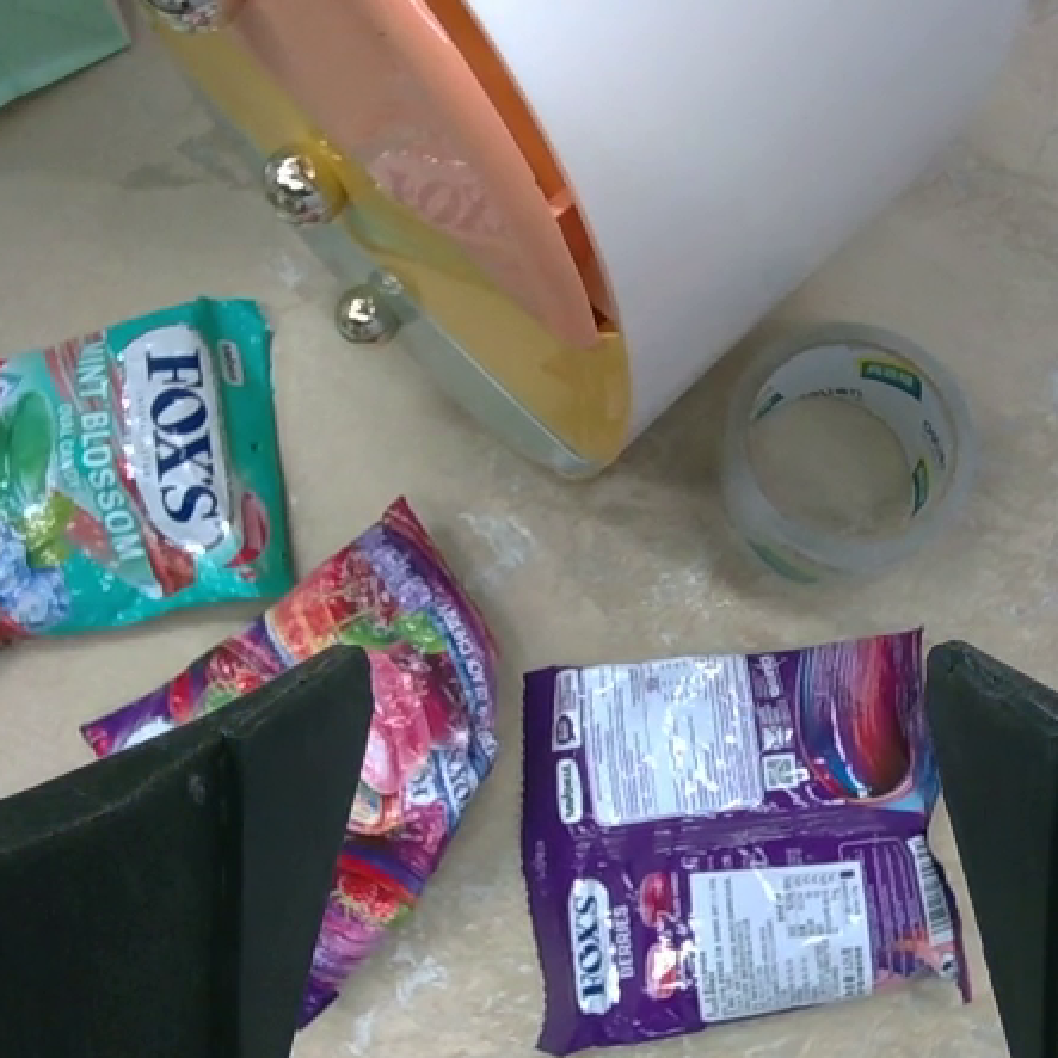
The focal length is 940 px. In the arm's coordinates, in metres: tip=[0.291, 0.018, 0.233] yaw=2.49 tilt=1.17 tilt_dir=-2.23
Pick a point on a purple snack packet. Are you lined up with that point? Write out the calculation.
Purple snack packet: at (729, 865)
Spot straight below the gripper: (637, 757)
Gap right in the image ~ 0.032 m
Gap up in the image ~ -0.037 m
Image right, in the arm's axes = (cos(yaw), sin(yaw)) = (cos(2.49), sin(2.49)) = (-0.795, 0.606)
Image up, in the arm's axes = (-sin(yaw), cos(yaw)) = (-0.606, -0.795)
Move = gap right * image right + gap up * image up = 0.032 * (-0.795, 0.606) + (-0.037) * (-0.606, -0.795) = (-0.003, 0.049) m
New position = tip + move = (0.291, 0.018) + (-0.003, 0.049) = (0.288, 0.067) m
Distance to move = sqrt((-0.003)**2 + 0.049**2) = 0.049 m
Lined up (within 0.02 m)? 0.049 >= 0.02, so no
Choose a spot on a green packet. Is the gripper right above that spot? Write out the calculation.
Green packet: at (82, 483)
Spot straight below the gripper: (637, 757)
Gap right in the image ~ -0.205 m
Gap up in the image ~ 0.096 m
Image right, in the arm's axes = (cos(yaw), sin(yaw)) = (cos(2.49), sin(2.49)) = (-0.795, 0.606)
Image up, in the arm's axes = (-sin(yaw), cos(yaw)) = (-0.606, -0.795)
Move = gap right * image right + gap up * image up = -0.205 * (-0.795, 0.606) + 0.096 * (-0.606, -0.795) = (0.105, -0.201) m
New position = tip + move = (0.291, 0.018) + (0.105, -0.201) = (0.396, -0.183) m
Distance to move = sqrt(0.105**2 + (-0.201)**2) = 0.227 m
Lined up (within 0.02 m)? 0.227 >= 0.02, so no
